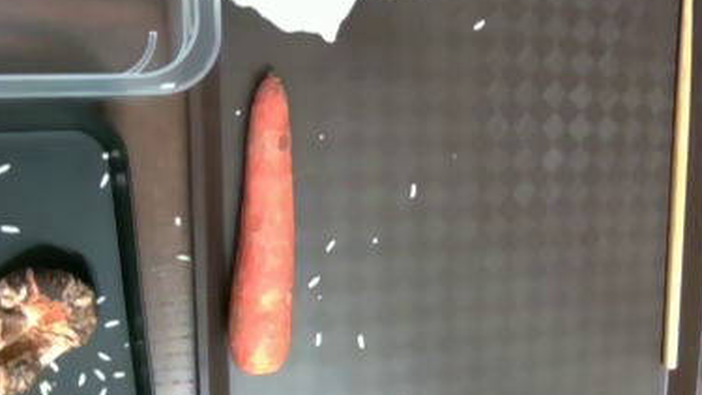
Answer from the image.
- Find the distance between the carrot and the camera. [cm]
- 27.6 centimetres
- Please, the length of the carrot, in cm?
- 13.8 centimetres
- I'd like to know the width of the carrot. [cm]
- 2.4 centimetres
